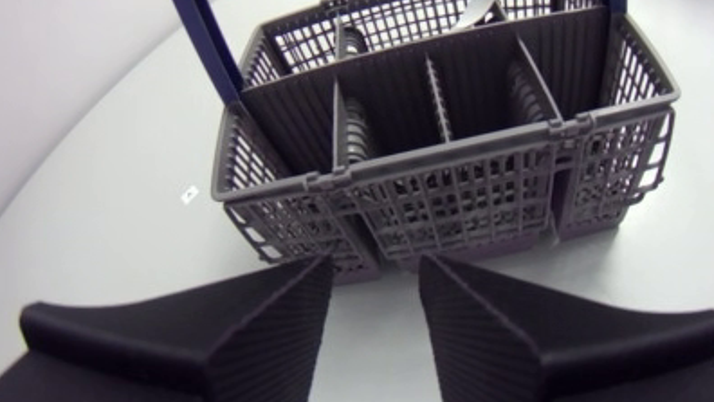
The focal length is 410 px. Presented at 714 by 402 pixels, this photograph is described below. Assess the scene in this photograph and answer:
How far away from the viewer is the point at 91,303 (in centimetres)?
33.3

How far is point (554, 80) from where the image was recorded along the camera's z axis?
20.8 centimetres

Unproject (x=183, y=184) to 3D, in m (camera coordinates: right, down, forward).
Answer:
(-0.172, -0.013, 0.379)

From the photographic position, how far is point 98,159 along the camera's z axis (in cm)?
46.5

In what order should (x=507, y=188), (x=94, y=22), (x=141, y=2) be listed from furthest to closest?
1. (x=141, y=2)
2. (x=94, y=22)
3. (x=507, y=188)

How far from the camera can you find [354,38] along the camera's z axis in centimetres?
24.8

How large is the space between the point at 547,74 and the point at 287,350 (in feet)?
0.668

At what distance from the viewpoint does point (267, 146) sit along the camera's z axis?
9.45 inches

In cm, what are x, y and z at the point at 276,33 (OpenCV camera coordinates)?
(-5.5, -11.2, 25.6)

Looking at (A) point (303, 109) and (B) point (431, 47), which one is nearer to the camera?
(B) point (431, 47)

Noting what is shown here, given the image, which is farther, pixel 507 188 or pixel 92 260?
pixel 92 260

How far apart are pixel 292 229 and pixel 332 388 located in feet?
0.344

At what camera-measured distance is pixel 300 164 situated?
256 mm

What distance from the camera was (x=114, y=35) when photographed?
21.59 inches

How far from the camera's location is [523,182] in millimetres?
180

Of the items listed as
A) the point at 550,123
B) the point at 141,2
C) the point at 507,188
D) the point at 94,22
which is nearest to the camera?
the point at 550,123

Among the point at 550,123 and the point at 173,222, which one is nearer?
the point at 550,123

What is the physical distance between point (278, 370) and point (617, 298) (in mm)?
217

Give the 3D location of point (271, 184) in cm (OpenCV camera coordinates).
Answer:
(-3.9, -0.7, 18.4)

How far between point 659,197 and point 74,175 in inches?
25.40

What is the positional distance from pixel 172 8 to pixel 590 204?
687mm

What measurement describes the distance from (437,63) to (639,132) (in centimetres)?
11.1

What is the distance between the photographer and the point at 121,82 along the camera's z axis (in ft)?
1.880
